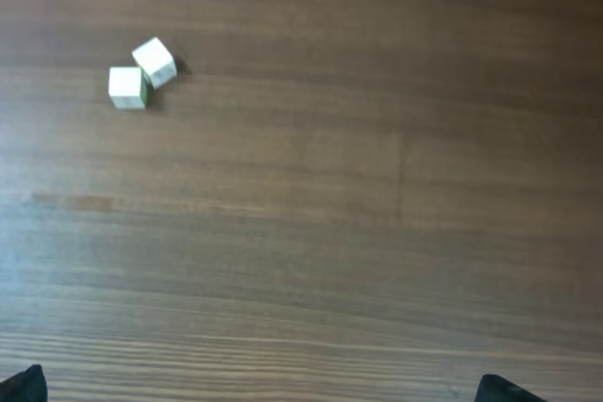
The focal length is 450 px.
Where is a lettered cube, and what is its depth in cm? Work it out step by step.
Pixel: (129, 88)
Opposite edges: (127, 67), (127, 108)
Size in the image = 108 − 67 = 41 px
Physical size ≈ 3.9 cm
Distance from the camera = focal length × physical size / size in the image = 450 × 3.9 / 41 = 42.8 cm
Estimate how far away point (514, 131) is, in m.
0.473
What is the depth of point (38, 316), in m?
0.418
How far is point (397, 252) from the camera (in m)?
0.442
